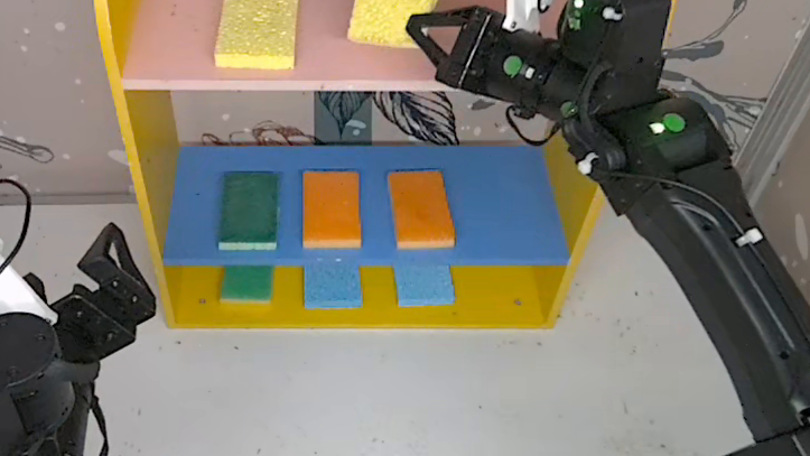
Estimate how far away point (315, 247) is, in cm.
98.7
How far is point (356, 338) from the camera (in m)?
1.073
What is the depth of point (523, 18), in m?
0.667
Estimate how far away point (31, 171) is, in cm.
122.5
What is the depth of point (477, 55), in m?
0.652
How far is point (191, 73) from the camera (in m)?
0.772
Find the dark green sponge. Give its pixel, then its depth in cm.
(248, 205), 100.6 cm
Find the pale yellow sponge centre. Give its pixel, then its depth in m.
(332, 197), 1.018 m
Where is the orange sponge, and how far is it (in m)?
(422, 213), 0.992 m
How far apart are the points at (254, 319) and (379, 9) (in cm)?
47.0
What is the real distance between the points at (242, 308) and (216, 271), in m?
0.069
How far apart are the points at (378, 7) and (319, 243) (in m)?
0.321
